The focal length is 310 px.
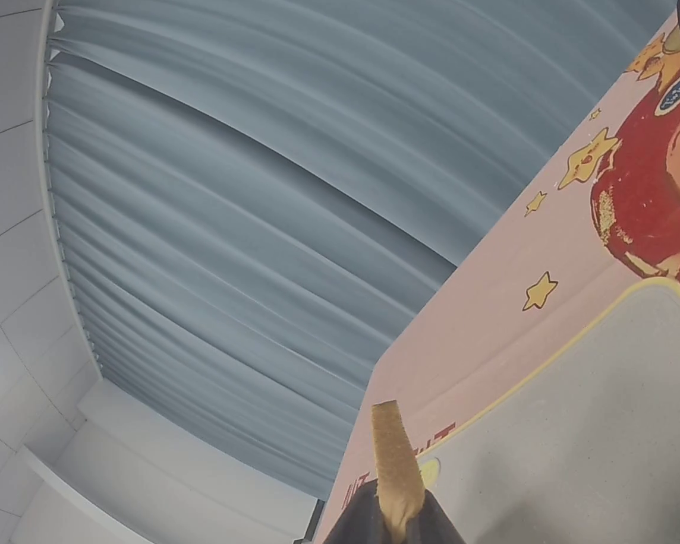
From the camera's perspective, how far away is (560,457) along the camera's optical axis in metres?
0.10

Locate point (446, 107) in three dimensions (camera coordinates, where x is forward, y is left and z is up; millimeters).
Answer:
(788, -274, 465)

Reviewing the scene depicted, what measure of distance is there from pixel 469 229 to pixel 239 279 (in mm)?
987

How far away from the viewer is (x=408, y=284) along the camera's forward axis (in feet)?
3.54

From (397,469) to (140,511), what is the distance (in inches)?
149.30

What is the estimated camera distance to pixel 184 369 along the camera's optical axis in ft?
6.76

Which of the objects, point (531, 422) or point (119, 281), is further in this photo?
point (119, 281)

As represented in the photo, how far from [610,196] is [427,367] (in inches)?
10.48

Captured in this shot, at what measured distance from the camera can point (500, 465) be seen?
0.14 metres

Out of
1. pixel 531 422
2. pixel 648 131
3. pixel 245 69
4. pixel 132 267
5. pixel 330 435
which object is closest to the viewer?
pixel 531 422

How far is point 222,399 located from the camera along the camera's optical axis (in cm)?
211.4

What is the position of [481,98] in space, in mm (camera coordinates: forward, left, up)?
(726, -351, 477)

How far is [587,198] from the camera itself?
21.5 centimetres

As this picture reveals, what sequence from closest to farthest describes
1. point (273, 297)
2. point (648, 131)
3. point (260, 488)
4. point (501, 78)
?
point (648, 131) < point (501, 78) < point (273, 297) < point (260, 488)

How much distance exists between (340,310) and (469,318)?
974mm

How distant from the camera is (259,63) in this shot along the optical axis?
87.5cm

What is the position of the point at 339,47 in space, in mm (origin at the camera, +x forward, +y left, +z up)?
(804, 23, 640)

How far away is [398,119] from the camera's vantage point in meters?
0.85

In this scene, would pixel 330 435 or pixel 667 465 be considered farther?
pixel 330 435

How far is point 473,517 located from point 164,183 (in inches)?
58.60

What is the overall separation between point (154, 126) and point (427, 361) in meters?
1.34

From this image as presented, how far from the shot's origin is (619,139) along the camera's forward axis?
0.21 metres

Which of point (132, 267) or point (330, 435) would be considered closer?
point (132, 267)
